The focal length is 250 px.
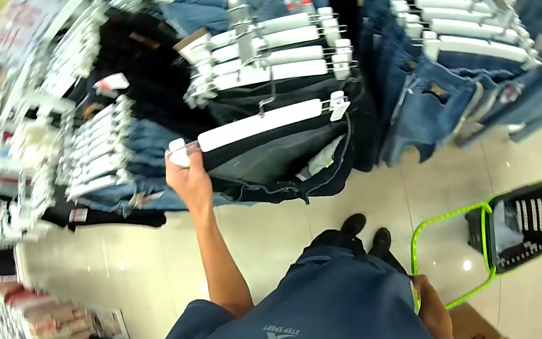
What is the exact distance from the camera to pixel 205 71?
458 millimetres

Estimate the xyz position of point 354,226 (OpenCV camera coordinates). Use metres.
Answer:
(0.479, 0.321, 1.360)

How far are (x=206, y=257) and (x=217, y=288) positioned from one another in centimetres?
6.0

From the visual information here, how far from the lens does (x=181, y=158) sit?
379mm

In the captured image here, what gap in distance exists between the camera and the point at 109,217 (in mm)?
984

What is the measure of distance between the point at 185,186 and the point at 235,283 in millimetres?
199

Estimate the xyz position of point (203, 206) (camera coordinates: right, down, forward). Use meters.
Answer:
(-0.113, 0.061, 0.407)

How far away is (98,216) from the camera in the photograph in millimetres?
940

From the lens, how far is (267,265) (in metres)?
1.599

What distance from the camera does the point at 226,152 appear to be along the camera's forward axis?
1.348ft

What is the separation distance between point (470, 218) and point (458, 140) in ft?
1.689

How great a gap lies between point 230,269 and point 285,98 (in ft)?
1.126

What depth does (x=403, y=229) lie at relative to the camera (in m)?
1.387

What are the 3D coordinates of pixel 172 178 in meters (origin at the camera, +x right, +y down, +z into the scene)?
(-0.155, 0.013, 0.379)

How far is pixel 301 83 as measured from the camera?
17.15 inches

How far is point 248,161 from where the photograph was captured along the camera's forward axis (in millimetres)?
478

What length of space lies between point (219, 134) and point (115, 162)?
0.342 m
